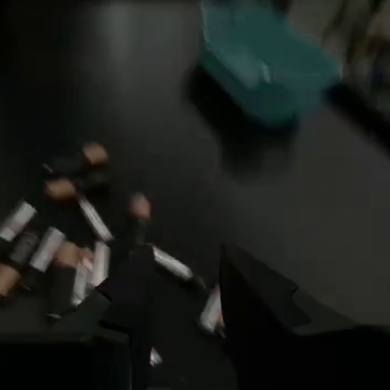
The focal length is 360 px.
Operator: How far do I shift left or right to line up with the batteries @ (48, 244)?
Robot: 7.5 cm to the left
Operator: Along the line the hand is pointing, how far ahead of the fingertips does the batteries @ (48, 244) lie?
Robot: approx. 10.8 cm
